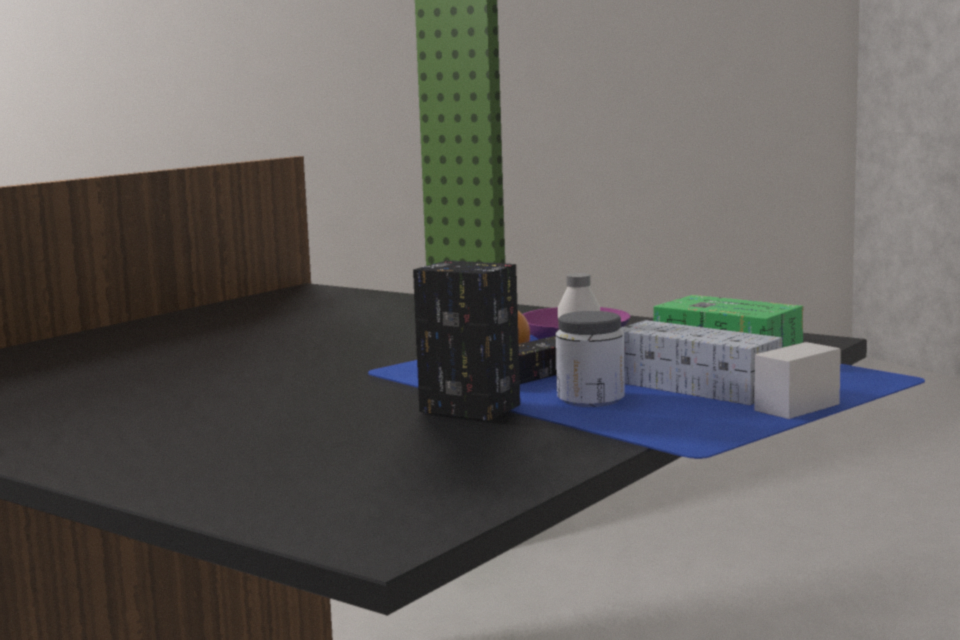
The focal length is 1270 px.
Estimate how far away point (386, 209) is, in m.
3.993
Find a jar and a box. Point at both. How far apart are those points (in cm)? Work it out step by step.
Jar: pixel (590, 358), depth ≈ 144.4 cm
Box: pixel (797, 380), depth ≈ 138.3 cm
Gap across the image ≈ 22.1 cm
Depth gap = 144.4 − 138.3 = 6.1 cm
Total distance = √(gap across the image² + depth gap²) = √(22.1² + 6.1²) = 22.9 cm
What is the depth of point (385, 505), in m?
1.158
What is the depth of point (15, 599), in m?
1.975
